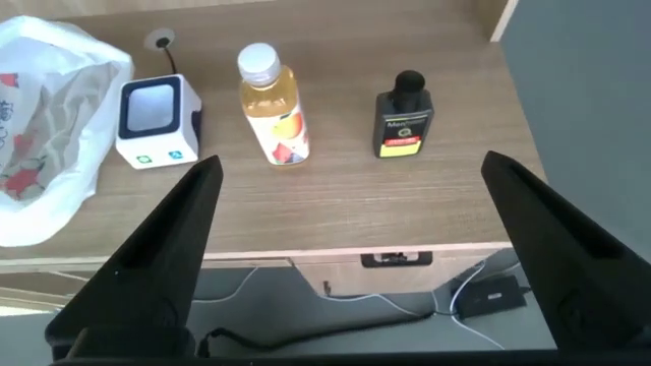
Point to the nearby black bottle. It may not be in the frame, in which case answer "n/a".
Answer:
(404, 120)
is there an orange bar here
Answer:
no
